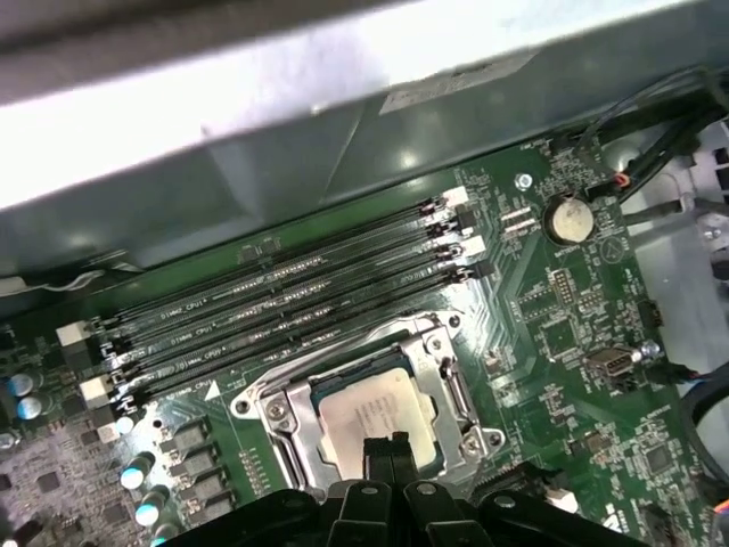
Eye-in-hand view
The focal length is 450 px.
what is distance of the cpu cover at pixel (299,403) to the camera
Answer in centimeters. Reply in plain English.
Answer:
The cpu cover at pixel (299,403) has a depth from the camera of 17.7 cm.
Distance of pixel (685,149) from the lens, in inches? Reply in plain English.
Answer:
The camera sees pixel (685,149) at a depth of 9.1 in.
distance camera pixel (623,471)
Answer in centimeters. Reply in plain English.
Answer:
Pixel (623,471) sits 21.0 cm from the camera.
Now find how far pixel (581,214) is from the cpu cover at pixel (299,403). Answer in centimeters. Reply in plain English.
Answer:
Taking depth into account, the cpu cover at pixel (299,403) and pixel (581,214) are 14.6 cm apart.
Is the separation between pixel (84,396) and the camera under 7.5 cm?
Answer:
no
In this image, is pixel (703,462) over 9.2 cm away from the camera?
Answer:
yes
